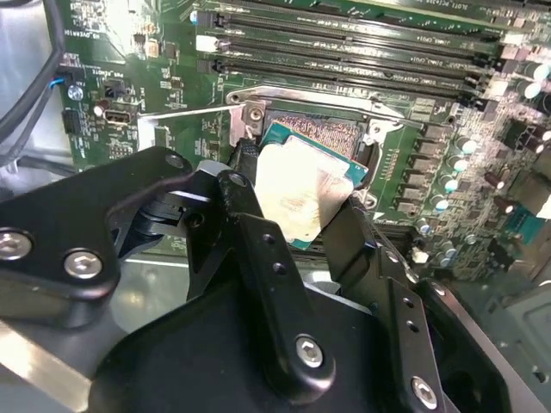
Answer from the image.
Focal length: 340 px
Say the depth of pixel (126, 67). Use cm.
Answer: 18.1 cm
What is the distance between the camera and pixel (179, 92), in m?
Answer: 0.188 m
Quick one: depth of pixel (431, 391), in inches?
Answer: 2.6 in
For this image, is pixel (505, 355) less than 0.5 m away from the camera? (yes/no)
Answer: yes
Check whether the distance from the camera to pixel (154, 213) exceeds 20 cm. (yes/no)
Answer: no
